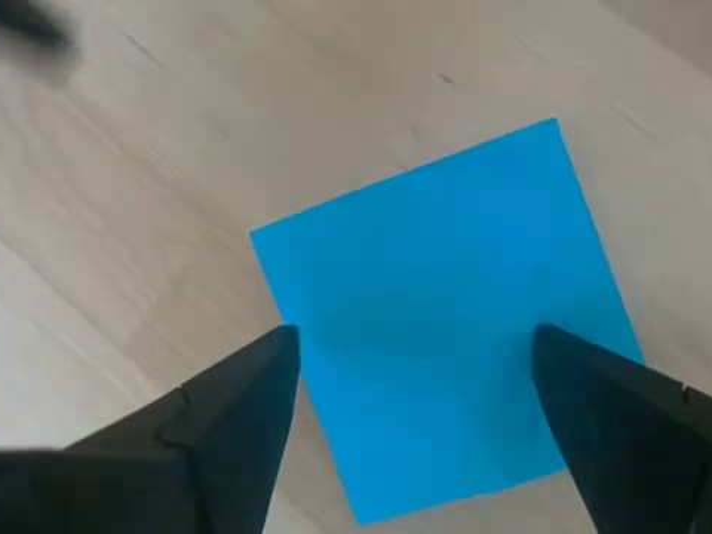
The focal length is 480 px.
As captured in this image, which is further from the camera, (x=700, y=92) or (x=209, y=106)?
(x=209, y=106)

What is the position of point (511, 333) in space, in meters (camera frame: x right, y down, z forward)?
(0.033, 0.014, 0.101)

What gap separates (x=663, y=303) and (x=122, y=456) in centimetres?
9.9

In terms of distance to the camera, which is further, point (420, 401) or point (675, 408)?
point (420, 401)

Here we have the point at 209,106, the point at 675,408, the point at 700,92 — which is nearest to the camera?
the point at 675,408

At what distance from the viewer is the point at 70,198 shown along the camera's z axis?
0.123 m

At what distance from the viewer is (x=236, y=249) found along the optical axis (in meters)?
0.114

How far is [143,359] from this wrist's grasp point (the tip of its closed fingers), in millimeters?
69

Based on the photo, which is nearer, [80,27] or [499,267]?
[499,267]

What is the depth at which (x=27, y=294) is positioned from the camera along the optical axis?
12.6cm

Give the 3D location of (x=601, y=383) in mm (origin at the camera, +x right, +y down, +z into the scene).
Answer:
(41, 19, 77)

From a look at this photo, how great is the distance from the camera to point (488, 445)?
10.2 centimetres

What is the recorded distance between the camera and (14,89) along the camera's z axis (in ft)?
0.416

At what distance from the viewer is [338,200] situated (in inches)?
4.14

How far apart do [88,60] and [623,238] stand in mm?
133

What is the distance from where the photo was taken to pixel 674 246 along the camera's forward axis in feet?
0.309

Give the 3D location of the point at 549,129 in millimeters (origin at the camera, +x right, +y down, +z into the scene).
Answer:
(40, -28, 96)

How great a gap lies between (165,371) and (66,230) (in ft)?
0.144

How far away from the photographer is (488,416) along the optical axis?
102 millimetres

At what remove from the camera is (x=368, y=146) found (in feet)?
0.352

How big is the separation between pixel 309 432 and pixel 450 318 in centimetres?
4.2

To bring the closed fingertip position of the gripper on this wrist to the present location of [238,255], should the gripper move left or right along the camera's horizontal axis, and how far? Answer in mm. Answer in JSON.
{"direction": "left", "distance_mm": 44}

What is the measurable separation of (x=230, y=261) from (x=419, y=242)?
0.147ft

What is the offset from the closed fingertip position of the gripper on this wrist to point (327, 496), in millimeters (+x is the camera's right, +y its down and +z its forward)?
(-23, 34, 2)

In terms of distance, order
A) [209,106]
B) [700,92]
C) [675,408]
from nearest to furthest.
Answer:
[675,408]
[700,92]
[209,106]

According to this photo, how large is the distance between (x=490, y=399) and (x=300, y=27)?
94 millimetres

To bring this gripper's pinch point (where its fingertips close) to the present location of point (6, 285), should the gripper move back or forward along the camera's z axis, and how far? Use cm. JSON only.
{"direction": "forward", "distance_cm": 1.9}
